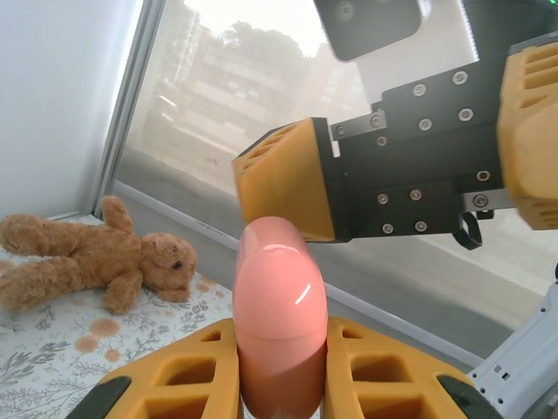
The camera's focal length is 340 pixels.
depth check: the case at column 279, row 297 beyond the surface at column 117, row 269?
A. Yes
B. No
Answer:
B
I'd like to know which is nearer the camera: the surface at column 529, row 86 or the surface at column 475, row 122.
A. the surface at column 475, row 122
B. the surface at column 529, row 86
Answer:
B
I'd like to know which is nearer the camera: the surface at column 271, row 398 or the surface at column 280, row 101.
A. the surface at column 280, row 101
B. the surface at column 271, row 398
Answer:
B
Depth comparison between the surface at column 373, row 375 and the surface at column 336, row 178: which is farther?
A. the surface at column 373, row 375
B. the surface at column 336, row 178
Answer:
B
